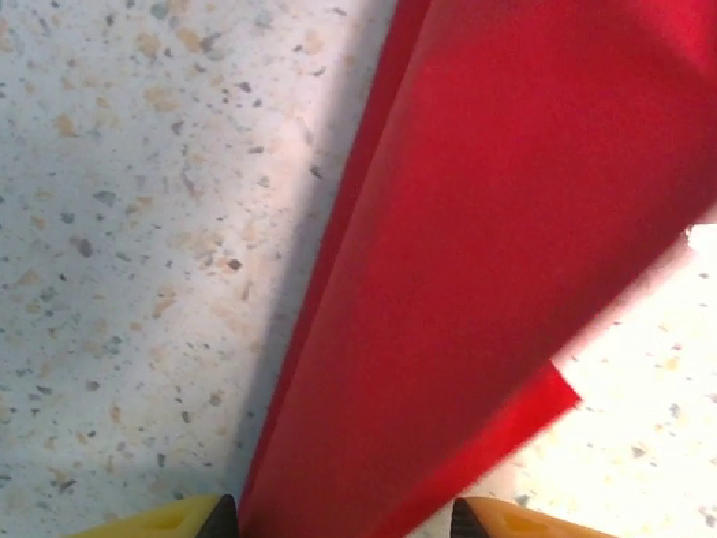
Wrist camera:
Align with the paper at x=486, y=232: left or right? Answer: right
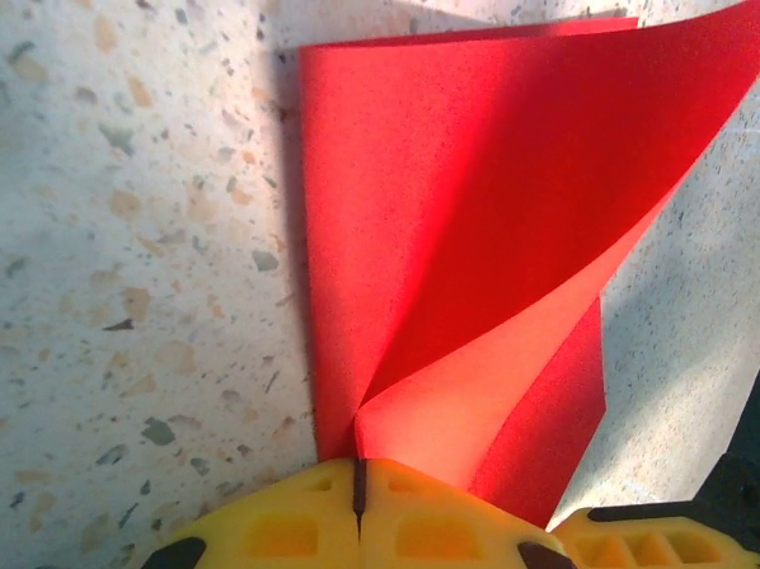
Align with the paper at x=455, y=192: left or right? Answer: right
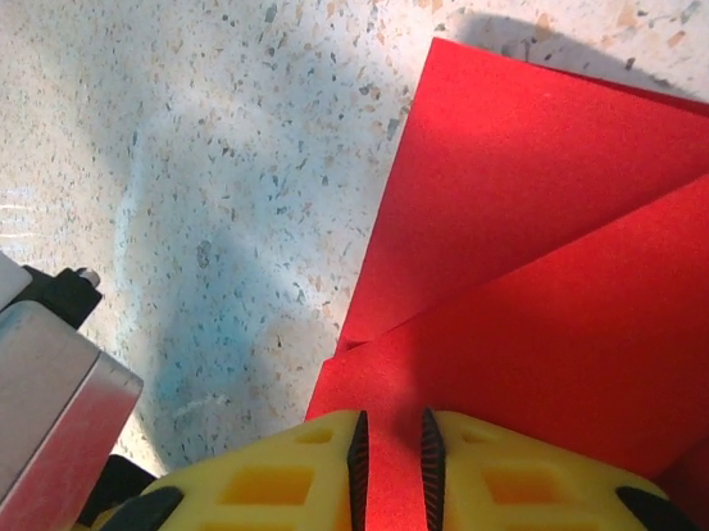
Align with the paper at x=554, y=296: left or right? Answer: right
